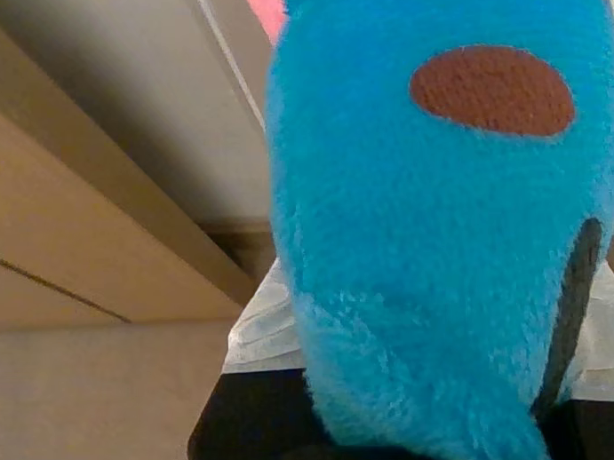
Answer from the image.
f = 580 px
### What's the depth to the surface at (162, 362)? A rough figure will do.
0.72 meters.

### Find how much deeper the surface at (123, 425) is than the surface at (171, 232) in this image. A rough figure will do.
0.21 meters.

### Can you tell how far the surface at (79, 366) is from the camera? A rough figure will do.
0.74 meters.

### I'm wondering how far the surface at (171, 232) is from the surface at (73, 210). A rough figure will do.
0.09 meters.

